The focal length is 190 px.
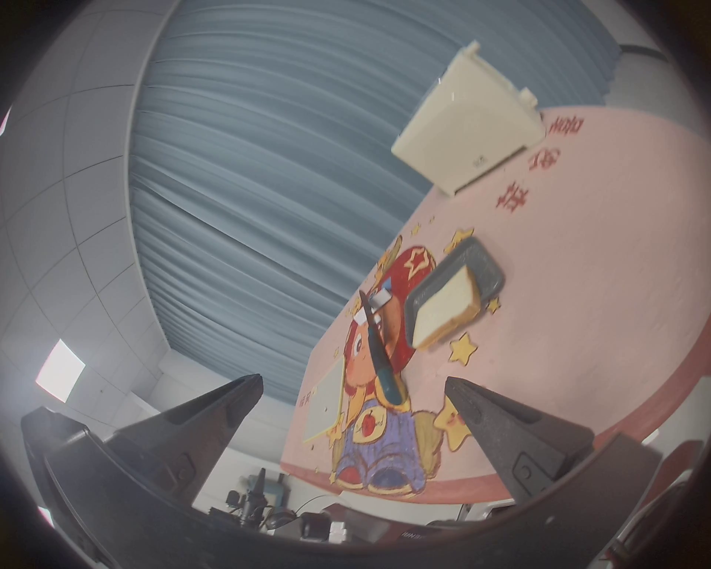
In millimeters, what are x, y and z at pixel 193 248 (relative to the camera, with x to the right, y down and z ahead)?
(-1333, -296, 1281)

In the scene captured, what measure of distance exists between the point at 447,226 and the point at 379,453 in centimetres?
38.1

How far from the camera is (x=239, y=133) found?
78.2cm

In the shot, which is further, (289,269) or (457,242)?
(289,269)

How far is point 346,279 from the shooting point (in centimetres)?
130.5

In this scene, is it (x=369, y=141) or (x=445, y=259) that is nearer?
(x=445, y=259)

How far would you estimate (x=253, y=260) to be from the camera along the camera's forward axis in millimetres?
1265

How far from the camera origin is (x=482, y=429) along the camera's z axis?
2.38 inches

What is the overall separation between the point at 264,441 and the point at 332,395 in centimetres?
373.5

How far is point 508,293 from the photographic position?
161 millimetres

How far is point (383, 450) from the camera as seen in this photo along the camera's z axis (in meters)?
0.203

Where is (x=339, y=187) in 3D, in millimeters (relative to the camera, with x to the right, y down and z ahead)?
(-84, -504, 942)

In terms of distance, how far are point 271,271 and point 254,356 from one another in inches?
57.65

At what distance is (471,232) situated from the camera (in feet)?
0.839

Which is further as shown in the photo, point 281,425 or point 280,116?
point 281,425

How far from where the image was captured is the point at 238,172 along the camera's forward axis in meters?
0.916

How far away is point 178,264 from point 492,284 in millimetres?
2209
